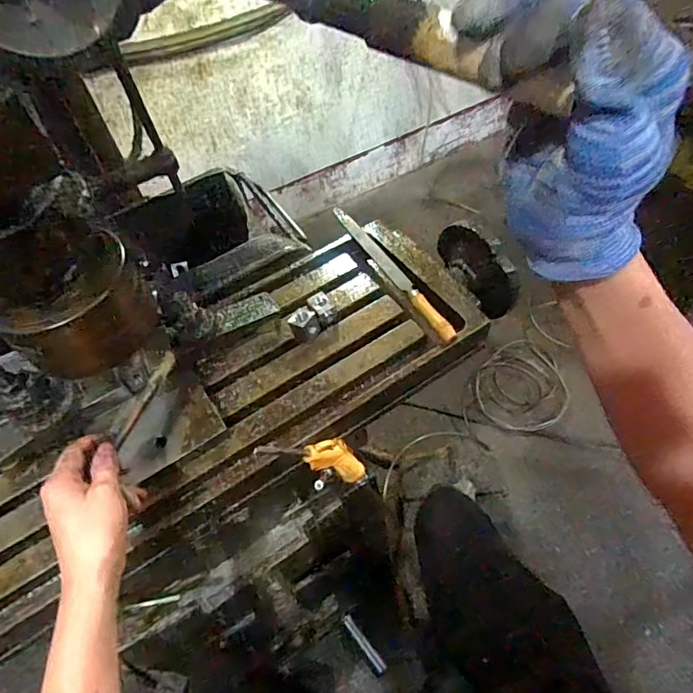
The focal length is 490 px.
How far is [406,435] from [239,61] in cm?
125.2

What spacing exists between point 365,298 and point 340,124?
1459 mm

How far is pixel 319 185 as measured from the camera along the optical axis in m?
1.99

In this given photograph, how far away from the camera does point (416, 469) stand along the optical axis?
1.24 metres

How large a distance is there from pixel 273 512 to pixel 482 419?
0.96 m

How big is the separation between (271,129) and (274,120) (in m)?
0.03

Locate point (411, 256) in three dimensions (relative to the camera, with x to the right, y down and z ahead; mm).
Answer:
(89, -124, 668)

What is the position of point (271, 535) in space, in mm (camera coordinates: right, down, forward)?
(-97, 245, 629)

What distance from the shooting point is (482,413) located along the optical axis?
4.830 ft

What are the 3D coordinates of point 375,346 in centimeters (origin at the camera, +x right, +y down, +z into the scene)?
(3.5, 0.0, 58.7)

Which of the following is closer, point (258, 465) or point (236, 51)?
point (258, 465)

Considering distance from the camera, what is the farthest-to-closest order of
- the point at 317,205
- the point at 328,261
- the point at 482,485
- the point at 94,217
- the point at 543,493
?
1. the point at 317,205
2. the point at 543,493
3. the point at 482,485
4. the point at 328,261
5. the point at 94,217

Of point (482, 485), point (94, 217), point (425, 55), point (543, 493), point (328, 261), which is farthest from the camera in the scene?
point (543, 493)

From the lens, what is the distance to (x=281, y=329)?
603 millimetres

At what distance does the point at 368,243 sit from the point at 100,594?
0.51 m

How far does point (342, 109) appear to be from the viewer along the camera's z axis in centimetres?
182.0

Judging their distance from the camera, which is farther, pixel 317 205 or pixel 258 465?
pixel 317 205

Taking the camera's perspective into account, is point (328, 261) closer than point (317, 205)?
Yes

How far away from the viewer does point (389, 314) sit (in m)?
0.61

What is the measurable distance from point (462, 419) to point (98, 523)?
122.9cm

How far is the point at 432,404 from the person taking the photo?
1.49 metres

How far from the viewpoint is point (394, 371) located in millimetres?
564

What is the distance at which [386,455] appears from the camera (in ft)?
4.59
